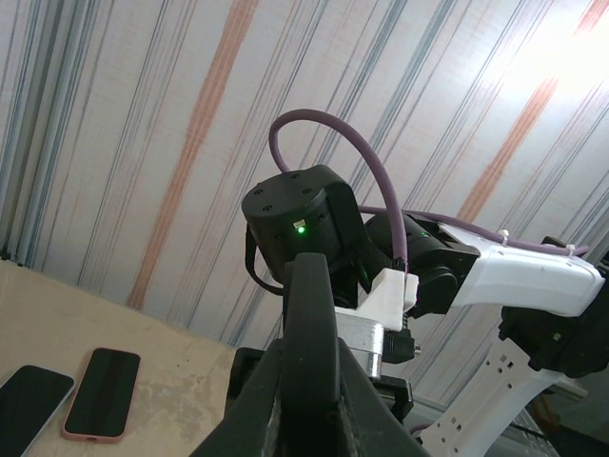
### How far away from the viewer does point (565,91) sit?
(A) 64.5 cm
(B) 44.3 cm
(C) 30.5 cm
(A)

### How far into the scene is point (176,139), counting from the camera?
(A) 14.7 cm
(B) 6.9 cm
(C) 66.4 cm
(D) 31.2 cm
(C)

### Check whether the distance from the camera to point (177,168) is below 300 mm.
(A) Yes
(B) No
(B)

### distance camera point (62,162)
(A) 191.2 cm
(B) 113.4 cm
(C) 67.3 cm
(C)

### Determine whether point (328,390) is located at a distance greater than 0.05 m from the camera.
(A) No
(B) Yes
(B)

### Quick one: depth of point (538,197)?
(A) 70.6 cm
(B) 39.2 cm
(A)

